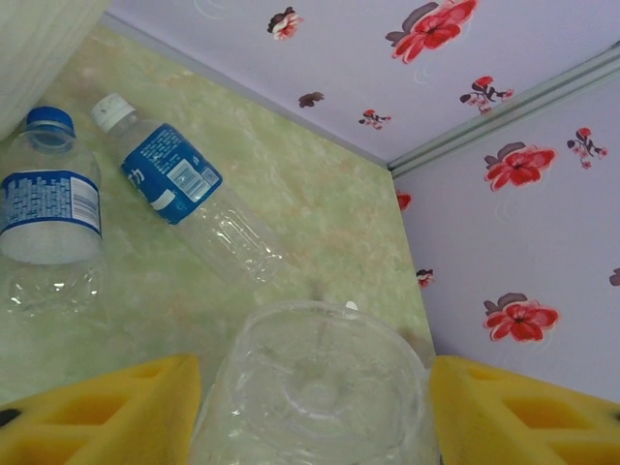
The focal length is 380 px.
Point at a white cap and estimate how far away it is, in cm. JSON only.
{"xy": [112, 108], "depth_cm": 30.6}
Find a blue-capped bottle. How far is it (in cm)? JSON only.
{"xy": [54, 266], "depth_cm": 27.2}
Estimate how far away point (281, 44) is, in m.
0.488
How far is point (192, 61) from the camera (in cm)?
46.8
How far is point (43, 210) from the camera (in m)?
0.230
